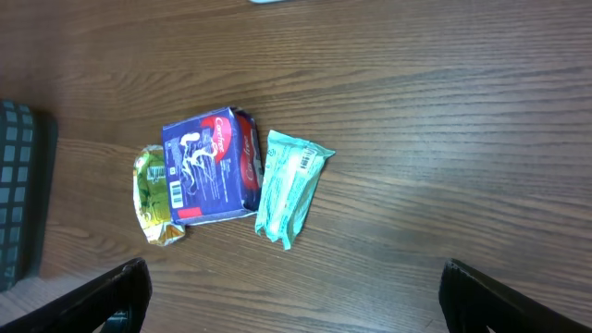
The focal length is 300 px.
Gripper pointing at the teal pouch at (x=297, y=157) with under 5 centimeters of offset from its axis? no
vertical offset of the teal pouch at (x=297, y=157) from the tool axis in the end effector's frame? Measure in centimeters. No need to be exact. 7 centimeters down.
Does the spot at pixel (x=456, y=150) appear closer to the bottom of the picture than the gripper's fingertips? No.
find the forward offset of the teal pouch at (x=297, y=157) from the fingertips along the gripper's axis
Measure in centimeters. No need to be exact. About 25 centimeters.
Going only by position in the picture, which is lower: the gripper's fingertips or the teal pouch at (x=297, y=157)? The gripper's fingertips.
